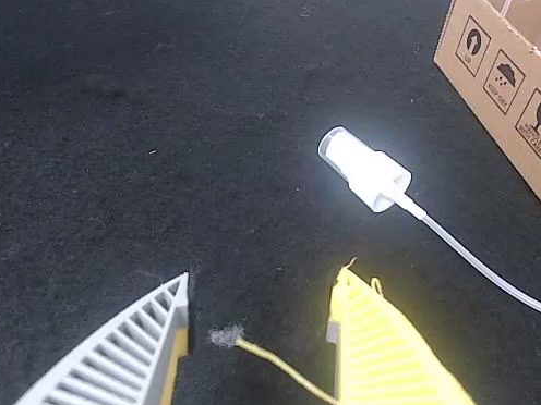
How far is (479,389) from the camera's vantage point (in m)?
0.17

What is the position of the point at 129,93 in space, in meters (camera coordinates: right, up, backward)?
(-0.077, 0.060, -0.271)

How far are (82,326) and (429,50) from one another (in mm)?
247

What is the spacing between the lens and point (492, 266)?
0.670 feet

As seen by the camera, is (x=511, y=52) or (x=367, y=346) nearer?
(x=367, y=346)

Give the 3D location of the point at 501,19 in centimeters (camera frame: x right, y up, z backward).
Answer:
(10.2, 8.1, -22.7)

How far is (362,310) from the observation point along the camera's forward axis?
11.4 cm

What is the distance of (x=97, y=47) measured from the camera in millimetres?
303

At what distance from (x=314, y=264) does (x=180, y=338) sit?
9.5 cm

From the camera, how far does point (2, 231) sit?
0.21 meters

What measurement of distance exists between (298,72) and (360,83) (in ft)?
0.12

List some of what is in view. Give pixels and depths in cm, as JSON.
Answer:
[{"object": "box wall", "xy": [536, 105], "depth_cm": 21.5}]

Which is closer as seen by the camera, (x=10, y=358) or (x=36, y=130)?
(x=10, y=358)

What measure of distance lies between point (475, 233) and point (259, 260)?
9.3 centimetres

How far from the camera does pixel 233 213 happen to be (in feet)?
0.71

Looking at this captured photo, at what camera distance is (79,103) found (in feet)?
0.86

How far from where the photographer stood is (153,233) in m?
0.21

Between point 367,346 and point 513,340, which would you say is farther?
point 513,340
